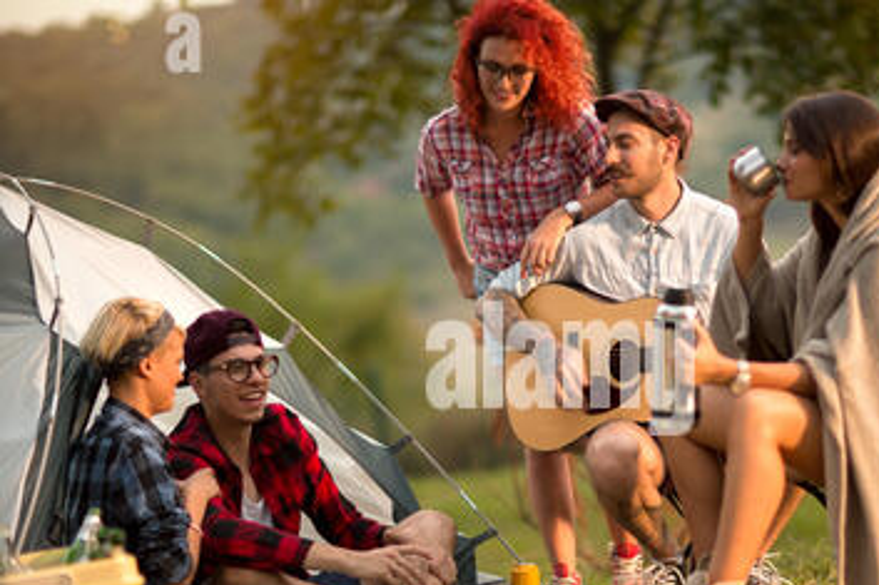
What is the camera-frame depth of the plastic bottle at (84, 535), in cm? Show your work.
Edge pixels: (98, 508), (71, 562)
Real span across the line of sight: about 11.3 cm
Span in pixels = sqrt((98 - 71)^2 + (562 - 508)^2) = 60 px
Focal length: about 2840 px
Depth = focal length * real span / span in pixels = 2840 * 11.3 / 60 = 534.9 cm
